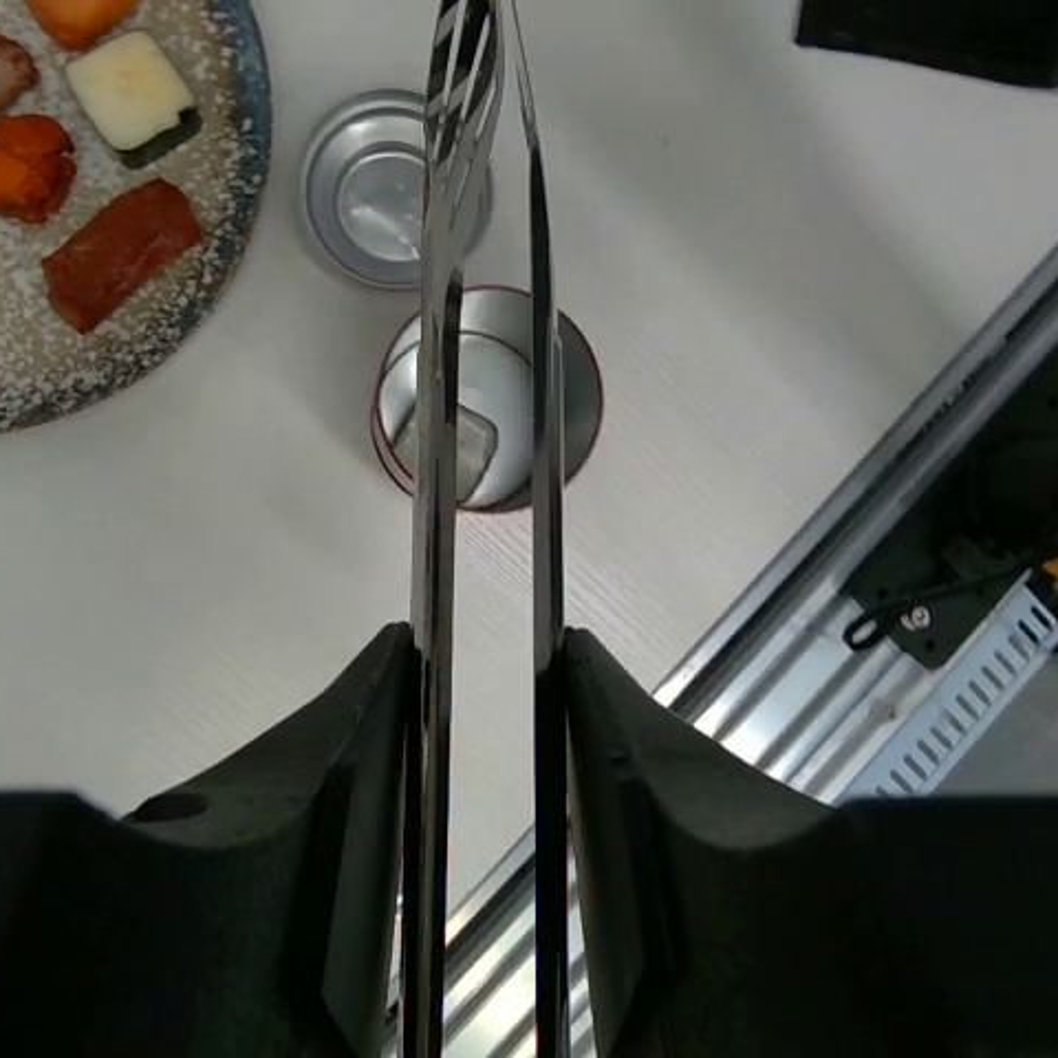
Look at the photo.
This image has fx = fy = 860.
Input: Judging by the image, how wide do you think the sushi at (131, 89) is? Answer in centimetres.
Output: I'd say 4.0 centimetres.
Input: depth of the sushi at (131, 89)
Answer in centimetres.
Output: The sushi at (131, 89) sits about 35.3 centimetres away.
